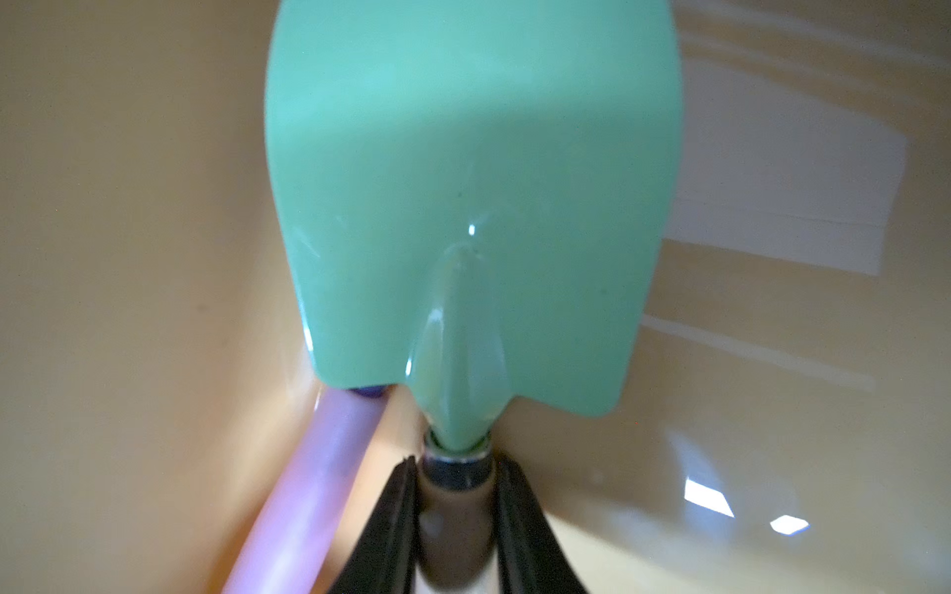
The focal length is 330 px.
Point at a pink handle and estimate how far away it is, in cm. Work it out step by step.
Position in the image: (282, 555)
Edge pixels: (277, 483), (341, 513)
Size in the image = √((341 - 277)² + (513 - 483)²) = 71 px
Physical size ≈ 1.9 cm
Distance = focal length × physical size / size in the image = 330 × 1.9 / 71 = 8.8 cm
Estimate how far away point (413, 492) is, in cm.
7.7
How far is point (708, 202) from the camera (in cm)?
6.4
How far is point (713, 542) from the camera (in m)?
0.081
